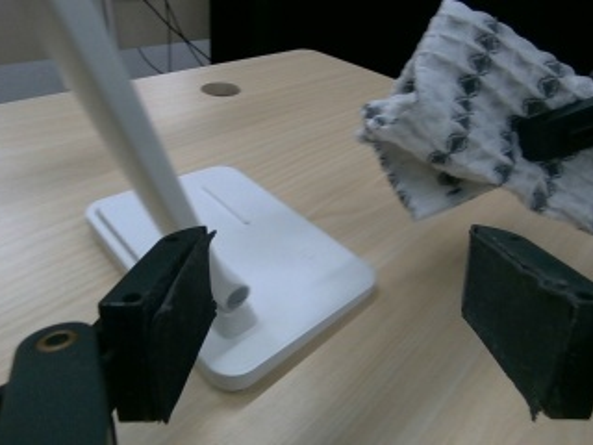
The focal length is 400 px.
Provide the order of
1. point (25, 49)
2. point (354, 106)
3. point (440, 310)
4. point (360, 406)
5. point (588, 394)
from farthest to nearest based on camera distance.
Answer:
1. point (25, 49)
2. point (354, 106)
3. point (440, 310)
4. point (360, 406)
5. point (588, 394)

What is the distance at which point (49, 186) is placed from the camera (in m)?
0.319

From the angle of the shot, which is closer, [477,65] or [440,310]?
[477,65]

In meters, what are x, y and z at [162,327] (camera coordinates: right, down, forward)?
(-0.024, 0.019, 0.072)

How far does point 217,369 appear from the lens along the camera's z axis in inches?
7.49

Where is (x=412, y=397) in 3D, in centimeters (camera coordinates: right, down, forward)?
(6.0, 9.1, 20.6)

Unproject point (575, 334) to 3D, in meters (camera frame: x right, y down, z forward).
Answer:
(0.046, 0.018, 0.064)

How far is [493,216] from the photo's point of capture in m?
0.345

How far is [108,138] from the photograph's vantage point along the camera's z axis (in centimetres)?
11.8

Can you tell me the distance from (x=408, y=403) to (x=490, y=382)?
0.167ft

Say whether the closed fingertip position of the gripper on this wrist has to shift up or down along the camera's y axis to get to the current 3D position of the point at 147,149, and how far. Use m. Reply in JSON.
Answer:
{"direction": "up", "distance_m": 0.029}

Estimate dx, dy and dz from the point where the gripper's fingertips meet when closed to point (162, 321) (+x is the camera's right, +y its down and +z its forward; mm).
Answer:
(-37, 10, -41)

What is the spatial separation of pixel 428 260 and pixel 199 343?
0.232 m

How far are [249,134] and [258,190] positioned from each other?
125 mm

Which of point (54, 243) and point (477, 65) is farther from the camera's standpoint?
point (54, 243)

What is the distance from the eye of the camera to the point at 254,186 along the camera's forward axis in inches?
12.66

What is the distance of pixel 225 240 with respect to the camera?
263 mm

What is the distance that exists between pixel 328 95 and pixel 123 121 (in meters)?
0.454

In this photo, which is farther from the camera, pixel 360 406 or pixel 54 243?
pixel 54 243

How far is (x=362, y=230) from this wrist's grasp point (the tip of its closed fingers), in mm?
202

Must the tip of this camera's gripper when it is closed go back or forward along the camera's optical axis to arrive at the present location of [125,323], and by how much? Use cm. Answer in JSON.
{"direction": "back", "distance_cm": 4.6}

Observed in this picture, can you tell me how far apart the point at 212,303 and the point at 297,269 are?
144mm

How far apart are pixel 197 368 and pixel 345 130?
32.1 cm

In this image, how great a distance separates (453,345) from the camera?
234mm

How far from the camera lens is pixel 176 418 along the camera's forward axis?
188 mm

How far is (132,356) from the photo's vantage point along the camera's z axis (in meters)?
0.068

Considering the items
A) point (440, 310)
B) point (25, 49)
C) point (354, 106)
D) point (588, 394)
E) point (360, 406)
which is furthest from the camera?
point (25, 49)
